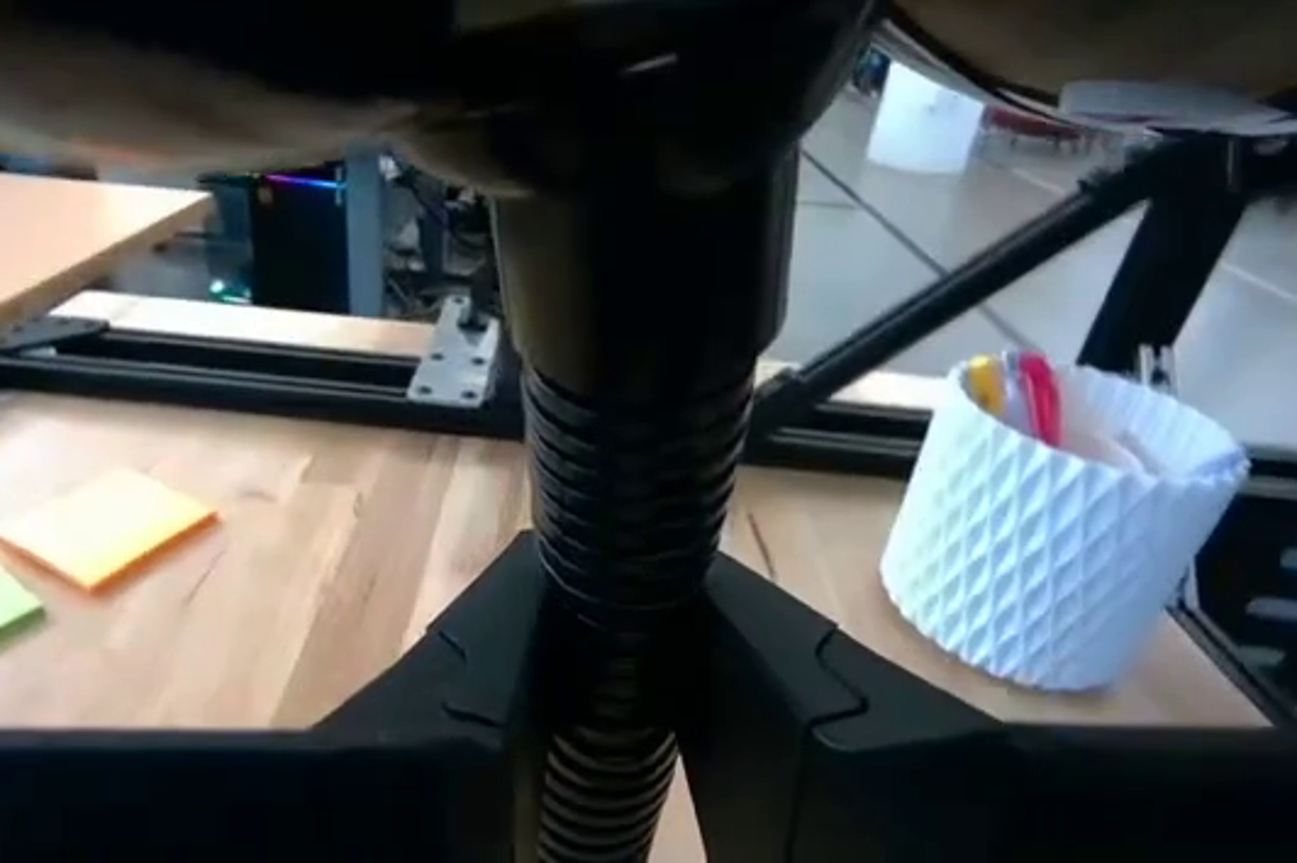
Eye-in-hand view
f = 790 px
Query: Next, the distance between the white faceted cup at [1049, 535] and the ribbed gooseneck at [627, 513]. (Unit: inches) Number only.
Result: 13
